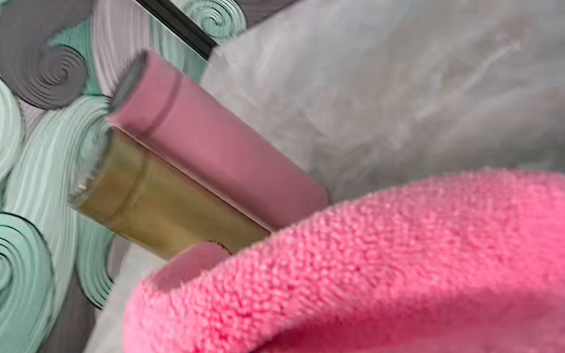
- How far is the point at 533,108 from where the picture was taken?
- Estimated at 14.1 in.
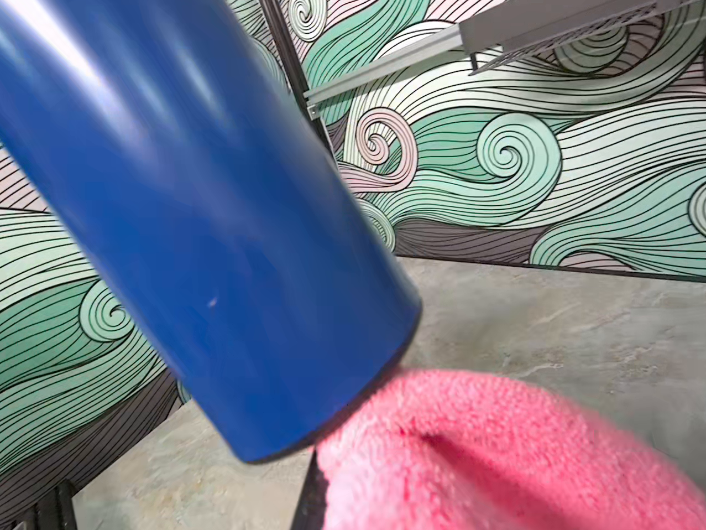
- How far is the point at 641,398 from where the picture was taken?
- Estimated at 16.2 in.
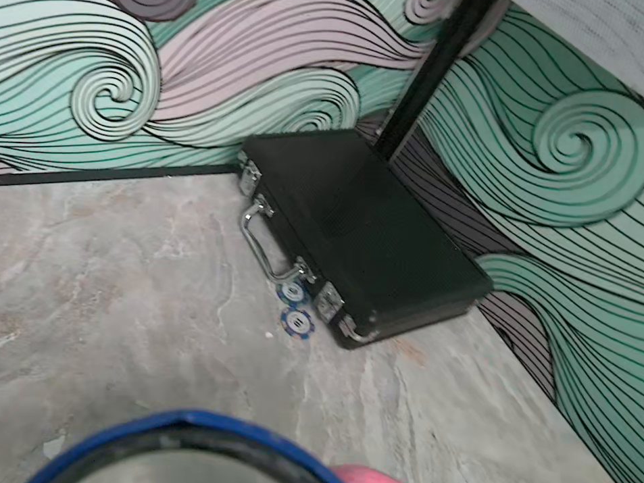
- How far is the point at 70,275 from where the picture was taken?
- Estimated at 17.3 in.
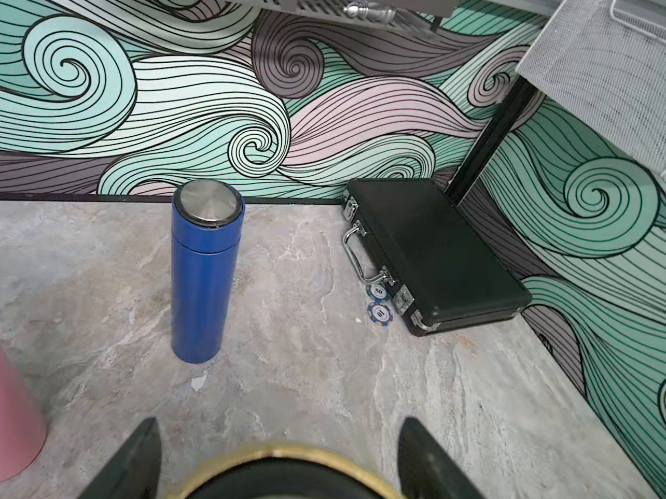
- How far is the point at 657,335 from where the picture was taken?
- Estimated at 23.0 in.
